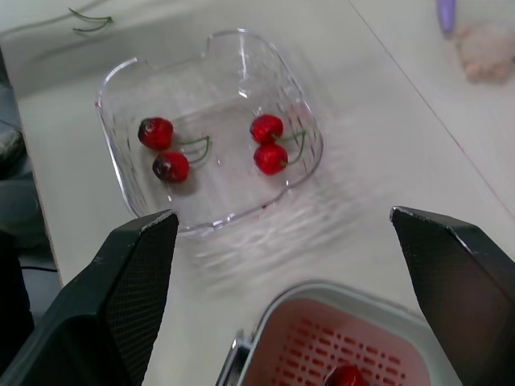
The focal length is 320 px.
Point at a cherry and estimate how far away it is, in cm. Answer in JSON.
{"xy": [156, 130], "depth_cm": 28.7}
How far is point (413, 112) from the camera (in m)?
0.33
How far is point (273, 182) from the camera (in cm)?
29.4
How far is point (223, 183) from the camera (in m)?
0.29
